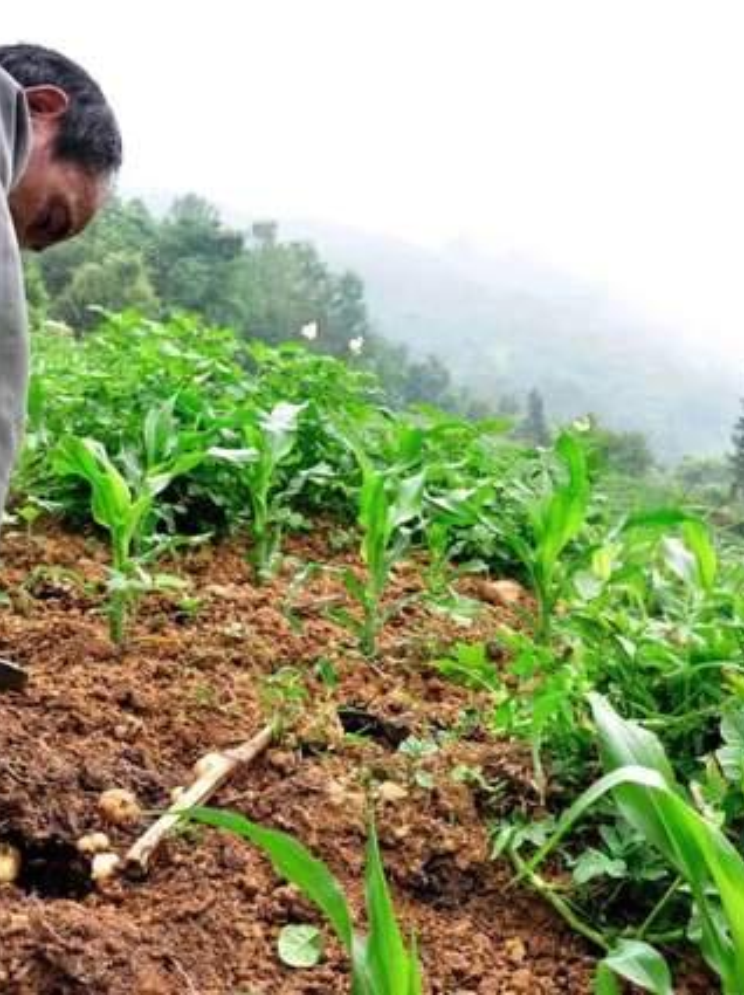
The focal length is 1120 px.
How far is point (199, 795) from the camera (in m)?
1.316
